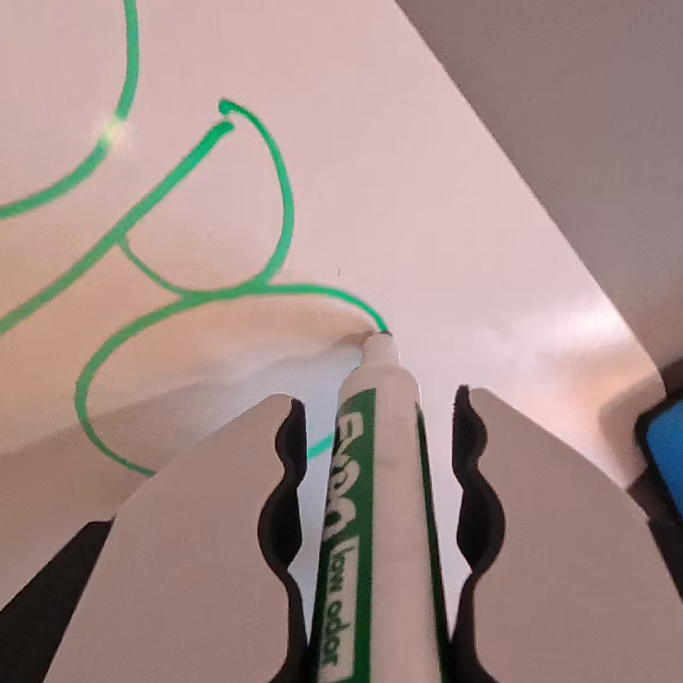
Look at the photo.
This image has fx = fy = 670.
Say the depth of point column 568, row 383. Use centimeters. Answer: around 16.7cm
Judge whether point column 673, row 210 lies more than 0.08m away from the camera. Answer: yes
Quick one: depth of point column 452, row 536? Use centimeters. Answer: around 16.4cm
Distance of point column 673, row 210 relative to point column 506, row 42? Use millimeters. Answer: around 57mm
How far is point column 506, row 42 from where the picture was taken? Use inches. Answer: around 6.5in
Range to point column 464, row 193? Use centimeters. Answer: around 16.4cm
